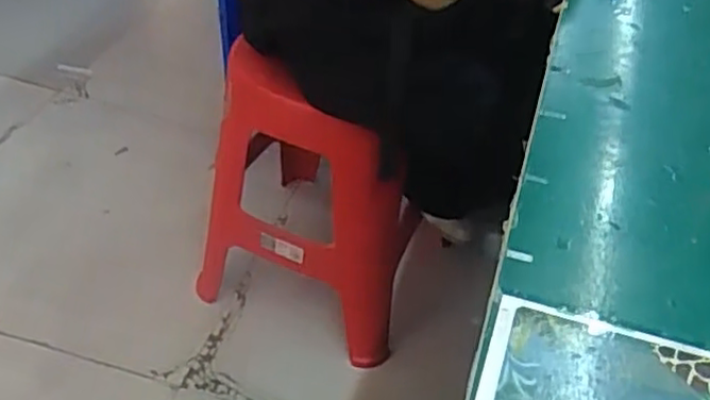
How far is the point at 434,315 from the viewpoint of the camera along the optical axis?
1461 mm

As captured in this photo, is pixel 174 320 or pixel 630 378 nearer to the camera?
pixel 630 378

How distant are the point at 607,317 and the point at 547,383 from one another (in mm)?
68

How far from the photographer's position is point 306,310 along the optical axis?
4.410 ft

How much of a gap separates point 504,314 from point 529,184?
0.403ft

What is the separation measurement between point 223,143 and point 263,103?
15.9cm

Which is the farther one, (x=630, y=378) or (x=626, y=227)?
(x=626, y=227)

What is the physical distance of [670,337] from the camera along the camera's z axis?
43.4 centimetres

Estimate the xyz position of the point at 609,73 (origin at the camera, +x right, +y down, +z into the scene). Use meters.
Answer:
(0.232, -0.115, 0.647)

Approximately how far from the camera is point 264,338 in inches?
53.22

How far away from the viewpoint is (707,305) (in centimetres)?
45.3

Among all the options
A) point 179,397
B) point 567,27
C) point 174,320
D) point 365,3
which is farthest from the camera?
point 174,320

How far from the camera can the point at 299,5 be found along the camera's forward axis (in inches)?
48.02

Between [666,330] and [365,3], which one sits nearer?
[666,330]

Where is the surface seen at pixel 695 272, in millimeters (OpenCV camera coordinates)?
(231, 49, 473)

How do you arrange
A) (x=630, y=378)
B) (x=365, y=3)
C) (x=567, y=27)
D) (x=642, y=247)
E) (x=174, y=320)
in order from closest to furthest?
(x=630, y=378) < (x=642, y=247) < (x=567, y=27) < (x=365, y=3) < (x=174, y=320)

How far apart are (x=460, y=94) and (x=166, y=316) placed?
2.304ft

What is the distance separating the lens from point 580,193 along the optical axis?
52.4 centimetres

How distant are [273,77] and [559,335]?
2.394 ft

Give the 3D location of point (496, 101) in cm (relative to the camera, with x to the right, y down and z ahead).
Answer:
(21.7, -14.9, 109.9)

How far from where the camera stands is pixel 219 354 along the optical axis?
4.471 ft

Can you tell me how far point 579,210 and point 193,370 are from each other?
0.952m

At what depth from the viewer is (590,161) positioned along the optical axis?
0.558 m
